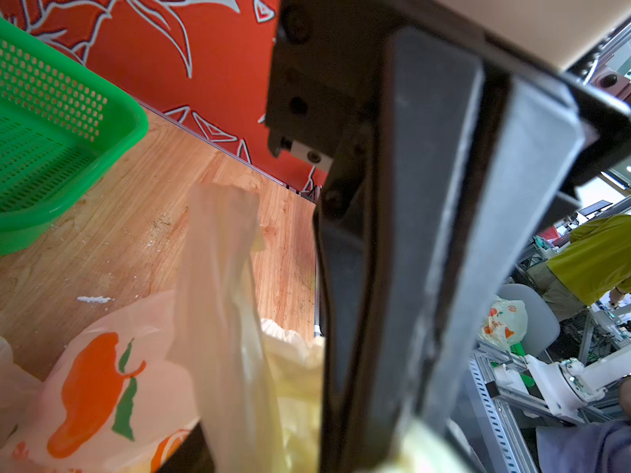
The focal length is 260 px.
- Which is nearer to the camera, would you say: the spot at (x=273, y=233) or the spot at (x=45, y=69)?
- The spot at (x=45, y=69).
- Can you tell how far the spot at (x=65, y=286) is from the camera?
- Around 29.4 centimetres.
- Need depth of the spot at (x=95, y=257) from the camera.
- Around 32.8 centimetres.
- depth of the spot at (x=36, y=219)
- Around 23.4 centimetres.
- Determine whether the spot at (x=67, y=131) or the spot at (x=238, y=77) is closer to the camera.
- The spot at (x=67, y=131).
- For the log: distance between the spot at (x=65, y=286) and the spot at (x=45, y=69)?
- Around 27.0 centimetres.
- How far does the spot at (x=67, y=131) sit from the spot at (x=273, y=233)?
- Around 33.9 centimetres.
